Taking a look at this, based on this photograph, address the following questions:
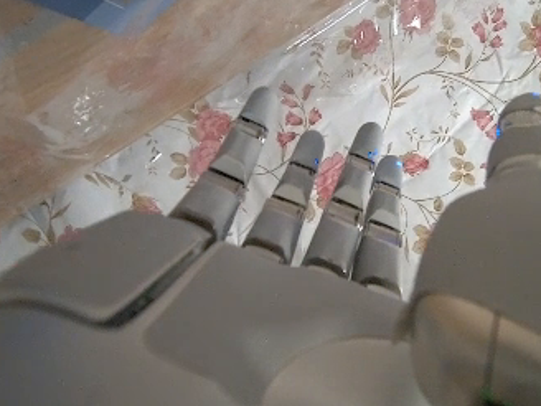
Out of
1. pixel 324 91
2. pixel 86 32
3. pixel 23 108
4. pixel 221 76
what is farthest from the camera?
pixel 324 91

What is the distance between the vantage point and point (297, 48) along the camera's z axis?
1.804 feet

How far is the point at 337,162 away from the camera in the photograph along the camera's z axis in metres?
0.548

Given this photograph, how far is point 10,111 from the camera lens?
332 millimetres

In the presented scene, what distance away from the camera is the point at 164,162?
59.1 centimetres

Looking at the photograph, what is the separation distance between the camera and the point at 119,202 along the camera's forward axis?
59.1 cm

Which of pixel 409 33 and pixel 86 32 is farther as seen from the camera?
pixel 409 33

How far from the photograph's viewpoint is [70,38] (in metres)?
0.286

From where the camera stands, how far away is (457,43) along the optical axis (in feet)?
1.666

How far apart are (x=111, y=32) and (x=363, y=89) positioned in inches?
13.94

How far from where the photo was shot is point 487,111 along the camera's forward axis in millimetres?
508

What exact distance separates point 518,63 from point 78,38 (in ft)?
1.833

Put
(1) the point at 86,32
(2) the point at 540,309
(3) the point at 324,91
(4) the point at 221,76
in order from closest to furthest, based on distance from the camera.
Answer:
1. (2) the point at 540,309
2. (1) the point at 86,32
3. (4) the point at 221,76
4. (3) the point at 324,91

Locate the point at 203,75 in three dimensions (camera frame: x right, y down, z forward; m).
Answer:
(-0.073, -0.140, 0.451)

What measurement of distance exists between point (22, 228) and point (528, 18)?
795mm

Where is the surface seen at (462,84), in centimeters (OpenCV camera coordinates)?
(29.9, -17.1, 51.2)

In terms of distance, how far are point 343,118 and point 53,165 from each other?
361mm

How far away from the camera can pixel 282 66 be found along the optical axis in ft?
1.823

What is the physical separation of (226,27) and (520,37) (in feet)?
1.458

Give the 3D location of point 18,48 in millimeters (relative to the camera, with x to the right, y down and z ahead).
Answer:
(-156, -93, 275)

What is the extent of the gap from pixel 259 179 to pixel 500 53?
1.364 ft

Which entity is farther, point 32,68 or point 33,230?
point 33,230

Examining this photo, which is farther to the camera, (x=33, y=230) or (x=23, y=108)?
(x=33, y=230)
